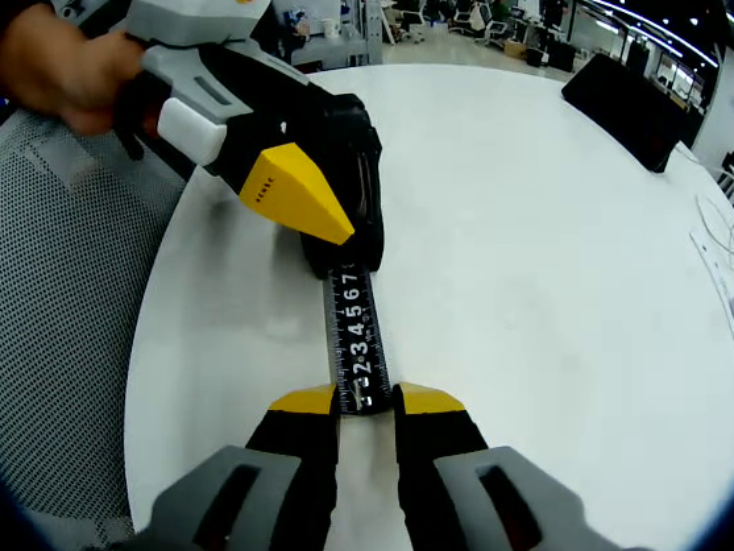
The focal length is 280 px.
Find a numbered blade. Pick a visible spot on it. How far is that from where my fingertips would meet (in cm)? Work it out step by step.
Where the fingertips would meet: pixel (366, 381), depth ≈ 12.5 cm
Numbered blade: pixel (357, 361), depth ≈ 11.9 cm
Ahead = object depth - fingertip depth = 11.9 - 12.5 = -0.6 cm
Right of the fingertips ≈ -0.4 cm
Down from the fingertips ≈ -1.3 cm
Total distance = √(ahead² + right² + down²) = √((-0.6)² + (-0.4)² + (-1.3)²) = 1.5 cm
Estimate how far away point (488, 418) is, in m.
0.108
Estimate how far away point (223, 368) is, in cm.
13.3
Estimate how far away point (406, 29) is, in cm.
310.8
